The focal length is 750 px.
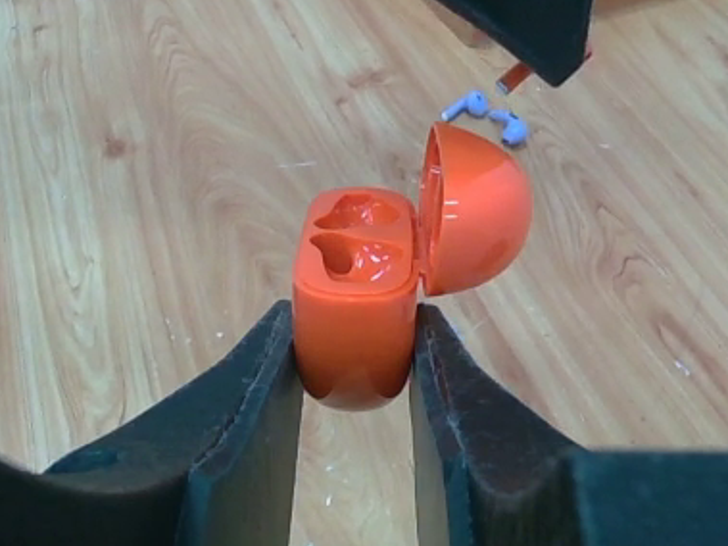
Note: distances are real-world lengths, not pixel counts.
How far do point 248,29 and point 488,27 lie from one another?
0.349 metres

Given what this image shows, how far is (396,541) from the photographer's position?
310 mm

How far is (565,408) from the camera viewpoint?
355 mm

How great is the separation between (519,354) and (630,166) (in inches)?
6.78

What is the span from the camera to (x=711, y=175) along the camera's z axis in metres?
0.470

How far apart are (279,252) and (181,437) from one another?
0.313 metres

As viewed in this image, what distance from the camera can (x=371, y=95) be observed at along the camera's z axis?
0.485 m

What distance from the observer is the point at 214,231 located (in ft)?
1.313

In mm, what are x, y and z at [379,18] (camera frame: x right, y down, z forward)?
(11, -188, 540)

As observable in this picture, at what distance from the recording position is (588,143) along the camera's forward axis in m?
0.478

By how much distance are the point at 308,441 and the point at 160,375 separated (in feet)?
0.243

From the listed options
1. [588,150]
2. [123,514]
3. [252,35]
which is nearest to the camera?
[123,514]

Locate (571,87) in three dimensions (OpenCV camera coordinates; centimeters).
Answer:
(14.6, -13.0, 51.2)

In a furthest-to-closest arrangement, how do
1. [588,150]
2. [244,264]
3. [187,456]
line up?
1. [588,150]
2. [244,264]
3. [187,456]

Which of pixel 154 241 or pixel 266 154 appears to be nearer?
pixel 154 241

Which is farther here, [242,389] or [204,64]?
[204,64]

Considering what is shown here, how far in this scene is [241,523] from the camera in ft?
0.281

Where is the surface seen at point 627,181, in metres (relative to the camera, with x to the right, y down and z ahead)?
(0.164, -0.057, 0.458)

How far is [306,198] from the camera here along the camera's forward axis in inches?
16.62

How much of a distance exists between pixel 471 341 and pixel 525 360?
0.028 m

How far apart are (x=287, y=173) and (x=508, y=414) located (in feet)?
1.162

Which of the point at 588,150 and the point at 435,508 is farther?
the point at 588,150

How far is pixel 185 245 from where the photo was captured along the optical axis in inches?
15.47
